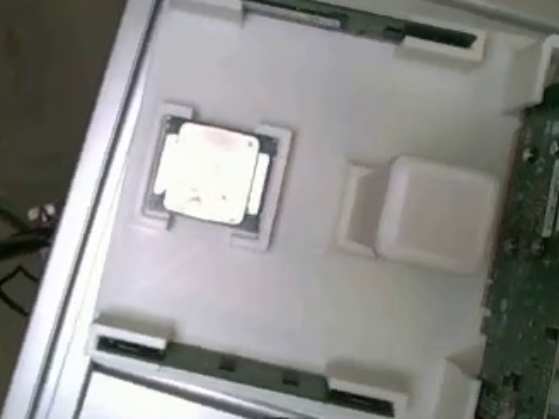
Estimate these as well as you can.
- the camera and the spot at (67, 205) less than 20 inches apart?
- Yep.
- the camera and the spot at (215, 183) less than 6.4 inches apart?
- Nope.
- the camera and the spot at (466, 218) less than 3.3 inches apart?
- Nope.
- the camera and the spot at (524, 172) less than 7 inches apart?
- Nope.
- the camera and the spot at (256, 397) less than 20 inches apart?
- Yep.
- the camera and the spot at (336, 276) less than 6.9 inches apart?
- Nope.
